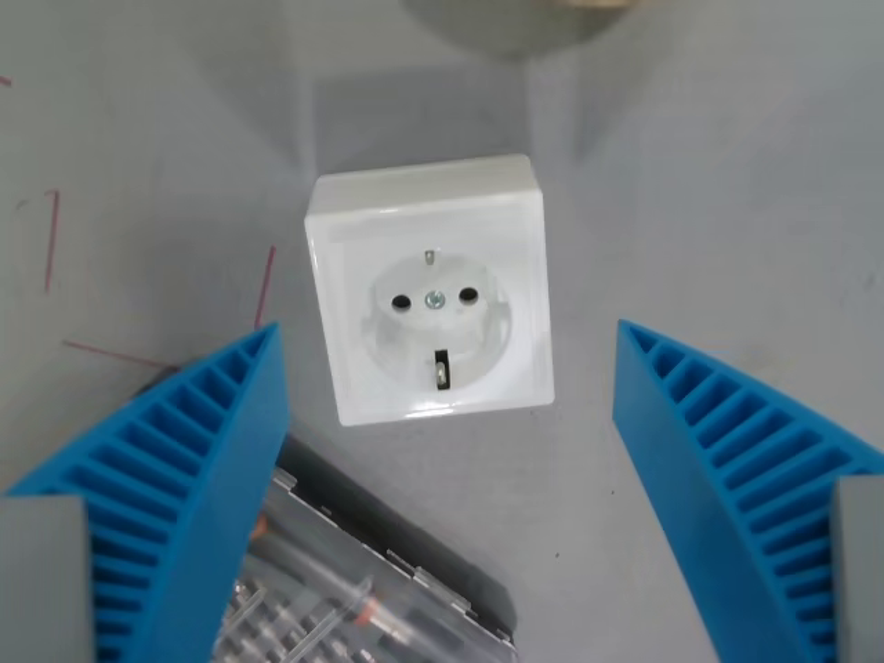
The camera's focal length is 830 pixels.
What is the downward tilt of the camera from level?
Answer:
67 deg.
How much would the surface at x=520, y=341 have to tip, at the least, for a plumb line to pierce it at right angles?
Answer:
5 deg.
